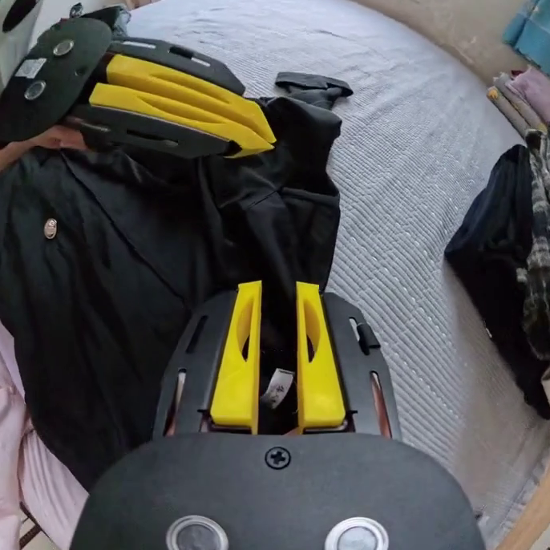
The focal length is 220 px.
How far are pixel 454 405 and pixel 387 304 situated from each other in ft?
0.63

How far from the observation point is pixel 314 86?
30.3cm

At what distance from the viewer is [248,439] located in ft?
0.15

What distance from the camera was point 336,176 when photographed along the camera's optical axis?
27.8 centimetres

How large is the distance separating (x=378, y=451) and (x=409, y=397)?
9.50 inches

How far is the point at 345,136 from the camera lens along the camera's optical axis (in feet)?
0.99

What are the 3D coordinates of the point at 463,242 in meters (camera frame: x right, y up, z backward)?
(0.252, 0.046, -0.236)

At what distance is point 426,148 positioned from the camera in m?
0.33

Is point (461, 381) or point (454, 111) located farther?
point (454, 111)

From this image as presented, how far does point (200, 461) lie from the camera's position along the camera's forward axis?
0.04 metres

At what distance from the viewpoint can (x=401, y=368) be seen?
224 mm

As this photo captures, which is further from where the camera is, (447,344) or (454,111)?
(454,111)

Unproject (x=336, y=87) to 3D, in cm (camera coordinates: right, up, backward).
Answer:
(10.5, 33.4, -31.2)

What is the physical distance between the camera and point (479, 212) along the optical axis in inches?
9.80

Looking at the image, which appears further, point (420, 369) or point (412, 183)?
point (412, 183)

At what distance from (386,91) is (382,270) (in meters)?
0.44

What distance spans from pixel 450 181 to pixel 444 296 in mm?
225

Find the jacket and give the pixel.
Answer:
(120, 274)
